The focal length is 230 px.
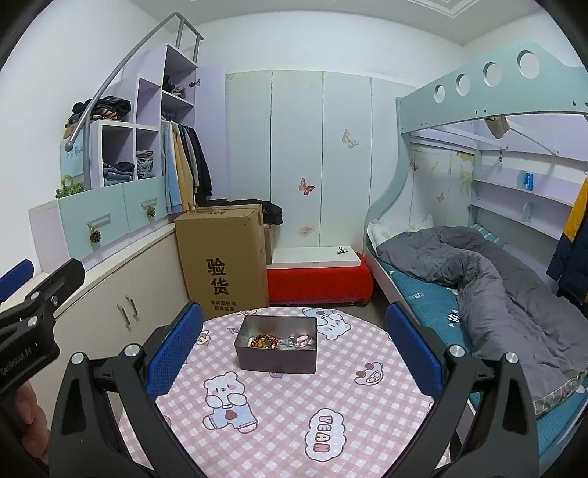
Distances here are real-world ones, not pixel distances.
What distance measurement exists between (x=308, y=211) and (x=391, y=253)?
2.348ft

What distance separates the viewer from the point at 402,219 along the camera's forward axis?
1760mm

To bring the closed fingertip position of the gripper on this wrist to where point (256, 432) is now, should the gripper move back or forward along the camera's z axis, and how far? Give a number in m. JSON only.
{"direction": "forward", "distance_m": 0.114}

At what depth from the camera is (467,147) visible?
4.886ft

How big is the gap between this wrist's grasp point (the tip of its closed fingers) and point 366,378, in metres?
0.325

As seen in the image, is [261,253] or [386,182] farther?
[386,182]

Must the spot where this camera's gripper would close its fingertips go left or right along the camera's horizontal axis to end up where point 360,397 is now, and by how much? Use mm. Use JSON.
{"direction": "right", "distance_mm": 110}

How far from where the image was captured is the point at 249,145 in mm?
1600

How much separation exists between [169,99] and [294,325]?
4.954 feet

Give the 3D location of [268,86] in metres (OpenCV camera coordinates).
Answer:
(-0.197, -1.181, 1.446)

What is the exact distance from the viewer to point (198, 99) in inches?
54.48

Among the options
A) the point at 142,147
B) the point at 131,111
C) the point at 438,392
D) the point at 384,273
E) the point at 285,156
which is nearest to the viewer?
the point at 438,392

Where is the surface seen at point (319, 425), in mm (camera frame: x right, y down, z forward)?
(40, 279, 256)

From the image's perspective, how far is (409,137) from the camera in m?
1.515

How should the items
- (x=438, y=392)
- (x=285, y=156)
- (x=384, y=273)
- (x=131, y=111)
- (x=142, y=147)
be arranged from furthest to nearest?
1. (x=285, y=156)
2. (x=384, y=273)
3. (x=142, y=147)
4. (x=131, y=111)
5. (x=438, y=392)

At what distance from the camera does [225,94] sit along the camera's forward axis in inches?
57.39

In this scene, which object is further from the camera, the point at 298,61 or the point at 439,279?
the point at 298,61

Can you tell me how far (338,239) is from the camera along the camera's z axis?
1.836m

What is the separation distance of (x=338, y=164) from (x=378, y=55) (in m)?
1.084

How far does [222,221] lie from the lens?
41.71 inches

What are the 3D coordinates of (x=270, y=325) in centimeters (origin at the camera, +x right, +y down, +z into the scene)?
(-4.7, 17.3, 43.8)

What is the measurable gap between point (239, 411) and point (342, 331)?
27.8 cm

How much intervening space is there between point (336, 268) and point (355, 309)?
1.262 feet

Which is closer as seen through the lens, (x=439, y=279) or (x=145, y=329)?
(x=145, y=329)

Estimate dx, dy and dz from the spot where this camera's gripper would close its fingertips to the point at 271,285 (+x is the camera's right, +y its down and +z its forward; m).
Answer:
(-0.159, 0.279, 1.426)

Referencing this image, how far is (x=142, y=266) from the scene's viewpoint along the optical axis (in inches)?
32.39

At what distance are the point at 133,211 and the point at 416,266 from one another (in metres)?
1.558
